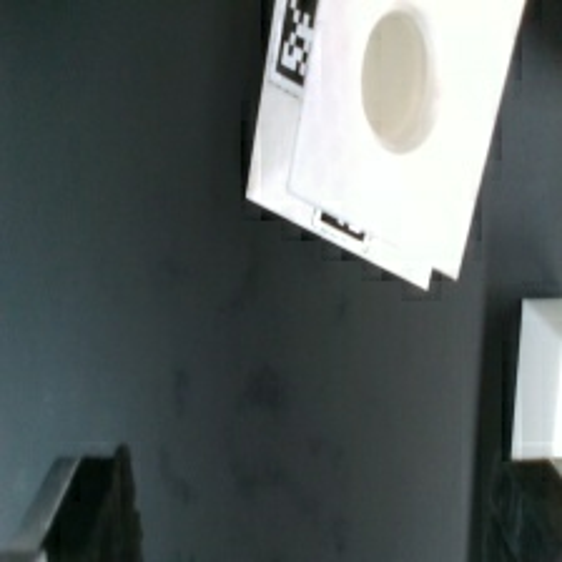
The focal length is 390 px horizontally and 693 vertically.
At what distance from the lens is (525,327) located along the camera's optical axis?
187mm

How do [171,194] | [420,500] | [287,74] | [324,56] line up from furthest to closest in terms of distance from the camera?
[420,500], [171,194], [287,74], [324,56]

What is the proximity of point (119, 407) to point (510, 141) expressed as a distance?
200 millimetres

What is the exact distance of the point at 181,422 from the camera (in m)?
0.20

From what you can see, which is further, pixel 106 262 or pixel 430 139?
pixel 106 262

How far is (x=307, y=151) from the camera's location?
0.387ft

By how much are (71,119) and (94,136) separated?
0.035 feet

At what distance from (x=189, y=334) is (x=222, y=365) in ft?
0.06

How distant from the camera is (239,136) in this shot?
0.18 m

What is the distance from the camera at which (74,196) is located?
186 millimetres

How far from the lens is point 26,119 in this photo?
7.14 inches

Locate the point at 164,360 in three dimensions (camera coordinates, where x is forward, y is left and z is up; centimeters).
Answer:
(19.7, 6.0, -2.3)

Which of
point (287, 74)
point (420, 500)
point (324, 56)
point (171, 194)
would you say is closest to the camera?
point (324, 56)

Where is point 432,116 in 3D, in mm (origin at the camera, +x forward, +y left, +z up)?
(120, -44, 27)

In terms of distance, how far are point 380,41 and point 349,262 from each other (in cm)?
7.3

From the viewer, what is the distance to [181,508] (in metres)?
0.21

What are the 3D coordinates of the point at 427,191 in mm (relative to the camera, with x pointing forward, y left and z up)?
(119, -43, 14)

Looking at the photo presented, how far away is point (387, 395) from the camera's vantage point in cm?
19.8

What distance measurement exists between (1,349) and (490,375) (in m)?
0.24

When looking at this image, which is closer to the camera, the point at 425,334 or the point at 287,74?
the point at 287,74

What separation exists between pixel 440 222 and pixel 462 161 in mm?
12

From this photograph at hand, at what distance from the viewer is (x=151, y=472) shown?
206 millimetres
